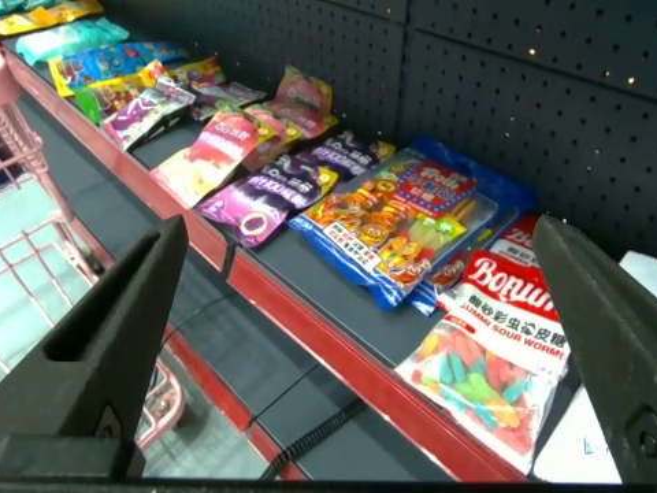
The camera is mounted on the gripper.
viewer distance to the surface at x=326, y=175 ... 0.576m
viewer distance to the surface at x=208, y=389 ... 0.844m
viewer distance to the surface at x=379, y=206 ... 0.502m
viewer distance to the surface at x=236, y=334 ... 0.913m
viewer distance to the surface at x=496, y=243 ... 0.489m
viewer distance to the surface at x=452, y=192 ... 0.515m
